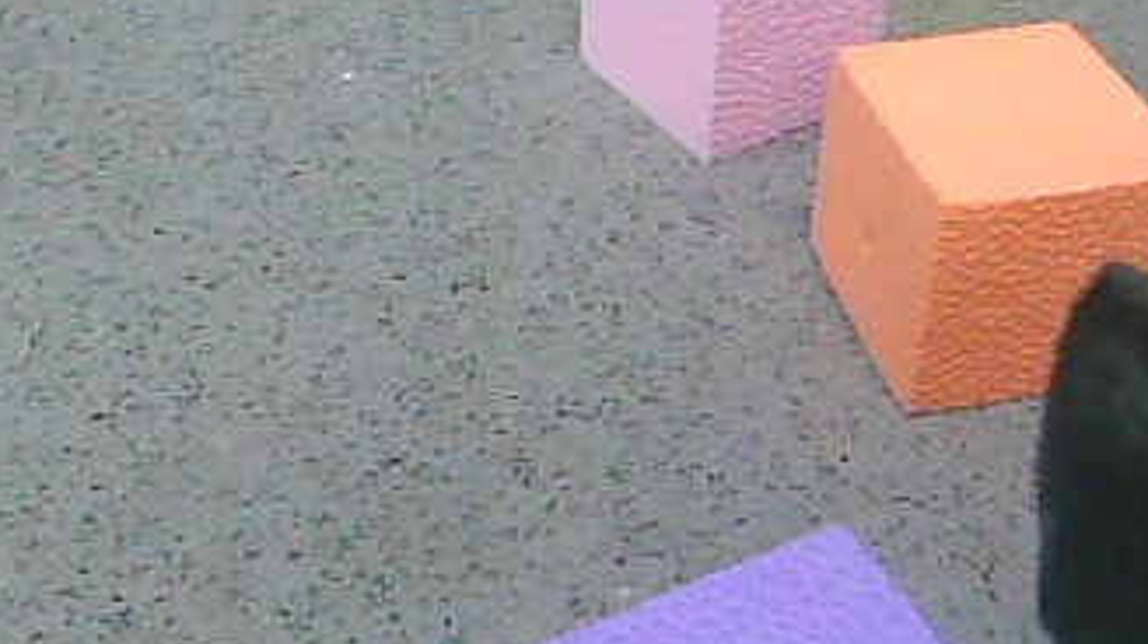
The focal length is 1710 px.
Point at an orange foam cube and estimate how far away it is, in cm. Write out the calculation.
Location: (995, 162)
Opposite edges: (987, 32), (1033, 393)
Apparent size = √((1033 − 987)² + (393 − 32)²) = 364 px
True size ≈ 8.2 cm
Distance = focal length × true size / apparent size = 1710 × 8.2 / 364 = 38.5 cm
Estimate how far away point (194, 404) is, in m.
0.387
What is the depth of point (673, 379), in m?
0.393
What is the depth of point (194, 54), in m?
0.506
